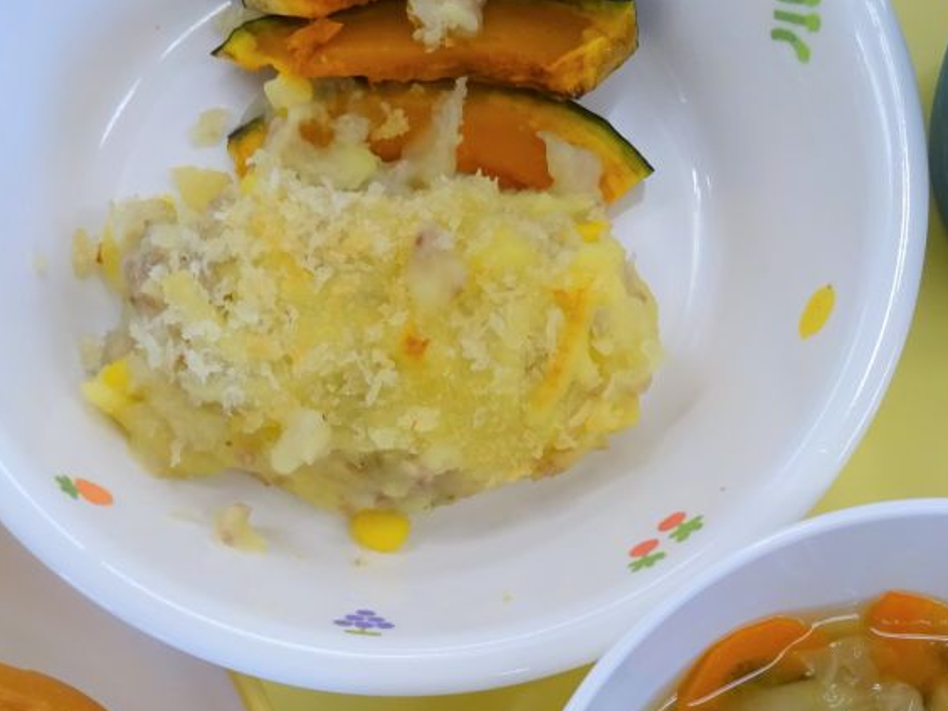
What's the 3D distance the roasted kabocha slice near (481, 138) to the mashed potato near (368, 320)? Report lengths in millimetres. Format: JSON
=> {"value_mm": 39}
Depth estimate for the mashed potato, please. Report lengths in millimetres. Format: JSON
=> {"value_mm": 284}
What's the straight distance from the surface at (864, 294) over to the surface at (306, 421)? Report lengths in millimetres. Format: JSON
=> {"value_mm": 81}
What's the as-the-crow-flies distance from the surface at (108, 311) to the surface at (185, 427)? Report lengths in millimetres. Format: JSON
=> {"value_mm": 30}
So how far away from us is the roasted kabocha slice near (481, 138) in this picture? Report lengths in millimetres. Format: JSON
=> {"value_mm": 301}
